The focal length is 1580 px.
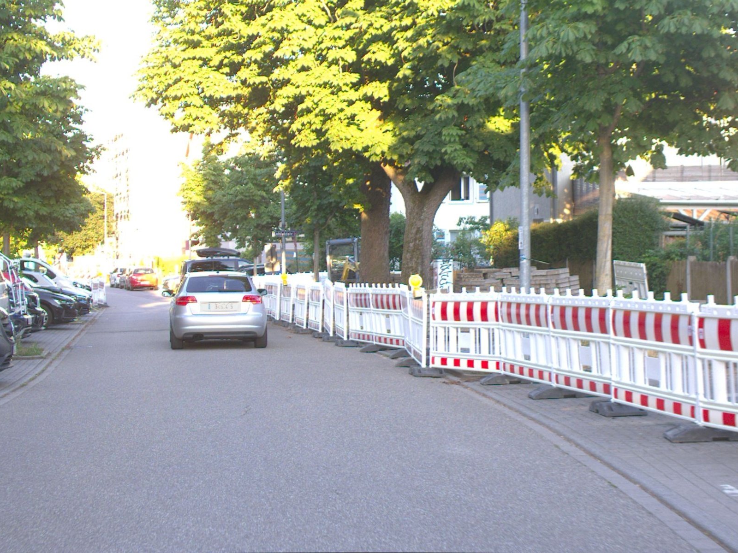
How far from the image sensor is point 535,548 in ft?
26.9

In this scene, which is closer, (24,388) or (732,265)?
(24,388)

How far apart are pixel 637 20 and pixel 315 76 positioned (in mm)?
16432

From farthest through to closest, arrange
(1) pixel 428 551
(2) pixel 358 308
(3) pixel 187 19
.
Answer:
(3) pixel 187 19 > (2) pixel 358 308 > (1) pixel 428 551

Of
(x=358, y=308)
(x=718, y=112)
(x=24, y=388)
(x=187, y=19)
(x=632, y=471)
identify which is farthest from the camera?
(x=187, y=19)

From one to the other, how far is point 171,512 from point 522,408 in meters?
7.21

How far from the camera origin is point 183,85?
118ft

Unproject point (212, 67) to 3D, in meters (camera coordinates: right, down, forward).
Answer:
(-3.59, -4.75, 36.17)

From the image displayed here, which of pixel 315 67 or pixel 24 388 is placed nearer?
pixel 24 388

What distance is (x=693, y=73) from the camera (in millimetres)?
19958

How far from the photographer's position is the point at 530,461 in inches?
456

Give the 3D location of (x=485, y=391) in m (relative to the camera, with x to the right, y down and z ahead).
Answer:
(1.30, 1.29, 17.79)

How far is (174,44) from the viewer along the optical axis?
40.9 meters

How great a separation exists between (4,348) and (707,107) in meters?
10.1

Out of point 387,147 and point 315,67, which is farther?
point 315,67

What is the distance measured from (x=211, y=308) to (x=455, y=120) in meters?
9.14

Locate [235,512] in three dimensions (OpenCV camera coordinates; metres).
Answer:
(-0.77, 1.35, 9.11)

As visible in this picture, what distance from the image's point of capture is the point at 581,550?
26.6 feet

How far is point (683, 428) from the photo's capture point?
1300 centimetres

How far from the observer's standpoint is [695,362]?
13298 millimetres

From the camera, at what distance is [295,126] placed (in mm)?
41500

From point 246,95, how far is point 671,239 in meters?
11.9

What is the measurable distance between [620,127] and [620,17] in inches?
57.6
